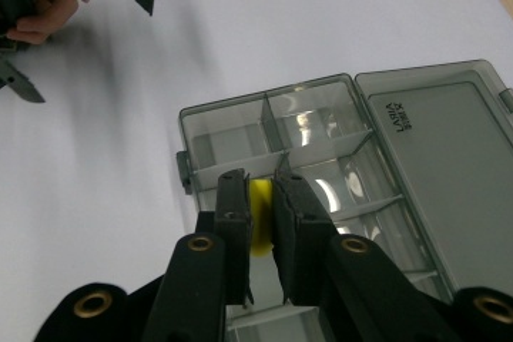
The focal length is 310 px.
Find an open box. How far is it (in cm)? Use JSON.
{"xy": [324, 156], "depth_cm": 23.6}
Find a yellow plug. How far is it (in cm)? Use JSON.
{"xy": [261, 220], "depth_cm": 9.2}
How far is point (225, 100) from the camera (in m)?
0.22
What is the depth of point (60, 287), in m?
0.22
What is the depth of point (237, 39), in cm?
29.2
